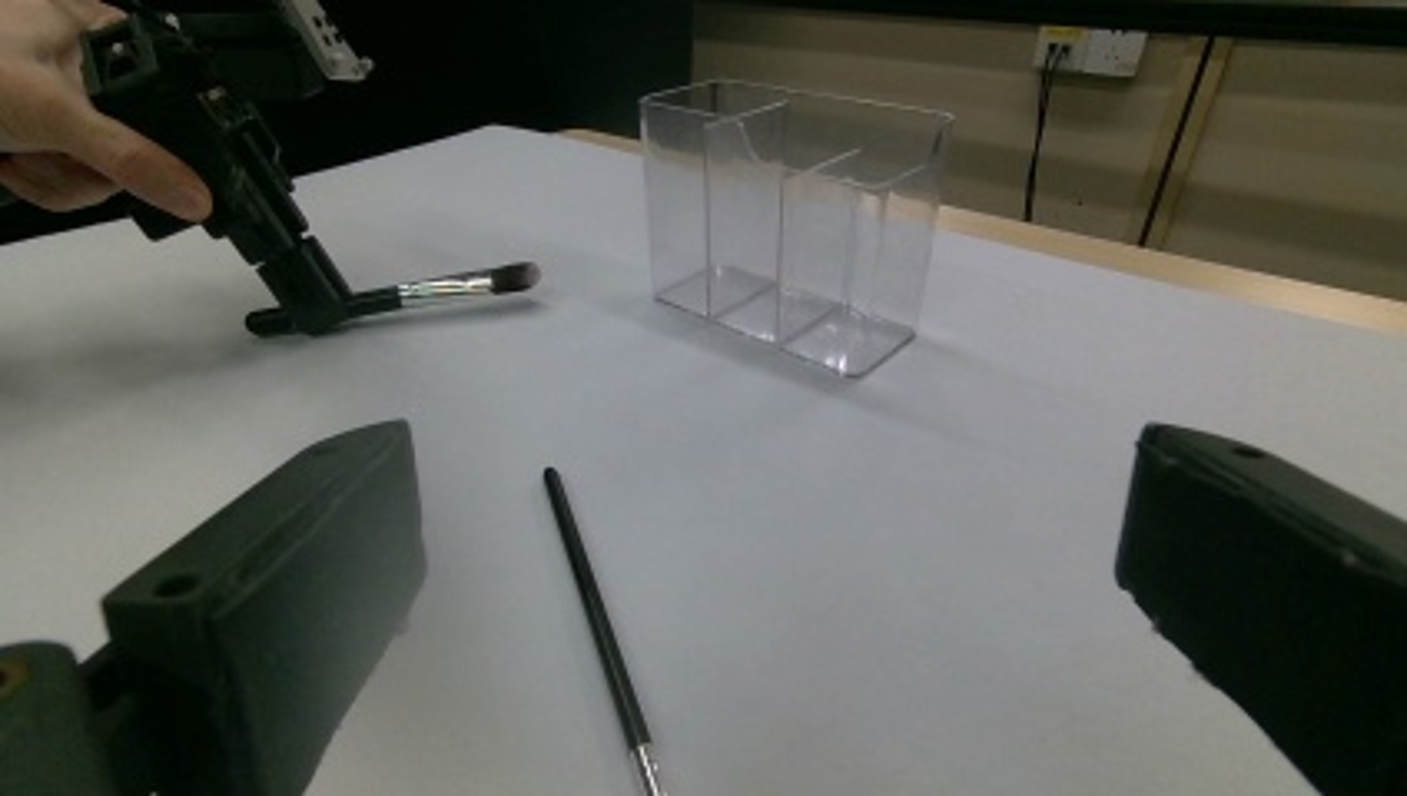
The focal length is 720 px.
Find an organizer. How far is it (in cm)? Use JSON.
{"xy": [794, 174], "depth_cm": 28.3}
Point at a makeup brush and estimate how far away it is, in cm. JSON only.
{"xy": [499, 280], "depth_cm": 36.7}
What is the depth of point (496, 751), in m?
0.177
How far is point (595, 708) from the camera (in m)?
0.187
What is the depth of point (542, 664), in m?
0.198
